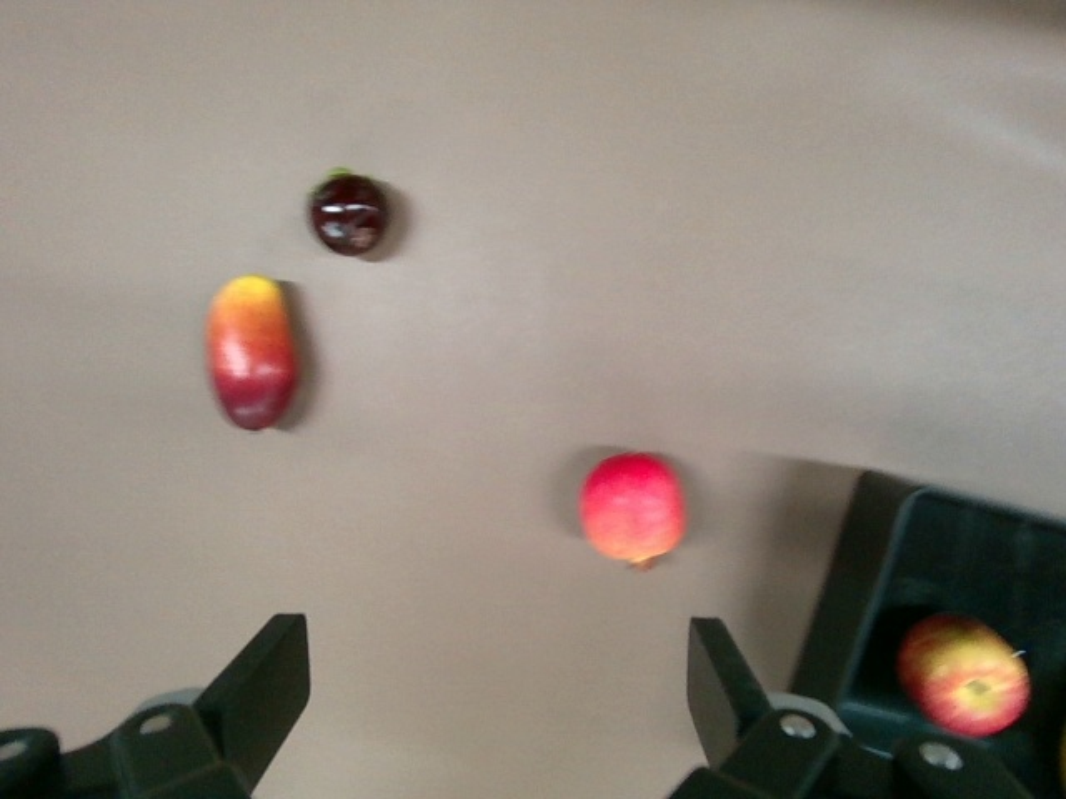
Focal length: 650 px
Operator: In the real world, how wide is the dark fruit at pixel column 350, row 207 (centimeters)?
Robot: 5.7 centimeters.
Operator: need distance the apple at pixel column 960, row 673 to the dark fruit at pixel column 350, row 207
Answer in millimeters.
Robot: 533 millimeters.
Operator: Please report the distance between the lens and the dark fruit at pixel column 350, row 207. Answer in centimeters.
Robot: 46.9 centimeters.
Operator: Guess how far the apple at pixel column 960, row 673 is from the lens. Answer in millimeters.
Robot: 431 millimeters.
